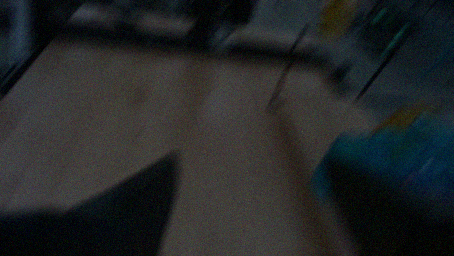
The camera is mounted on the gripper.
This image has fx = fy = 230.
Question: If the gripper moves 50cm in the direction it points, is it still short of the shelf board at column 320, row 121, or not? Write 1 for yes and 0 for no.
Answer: 0

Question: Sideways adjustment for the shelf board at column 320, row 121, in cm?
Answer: Right: 16.8cm

